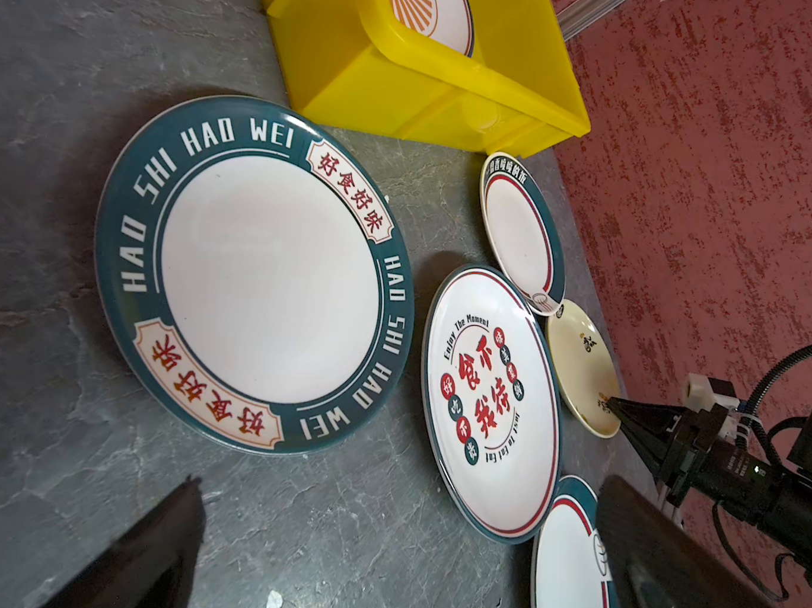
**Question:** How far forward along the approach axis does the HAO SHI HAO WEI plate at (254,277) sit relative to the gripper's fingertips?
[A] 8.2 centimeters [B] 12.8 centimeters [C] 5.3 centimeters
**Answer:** [B] 12.8 centimeters

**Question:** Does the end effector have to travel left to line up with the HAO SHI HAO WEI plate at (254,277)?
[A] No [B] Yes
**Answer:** [B] Yes

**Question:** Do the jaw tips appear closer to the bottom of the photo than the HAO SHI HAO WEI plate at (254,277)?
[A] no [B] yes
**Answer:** [B] yes

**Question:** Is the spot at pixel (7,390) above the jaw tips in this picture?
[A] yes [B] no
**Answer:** [A] yes

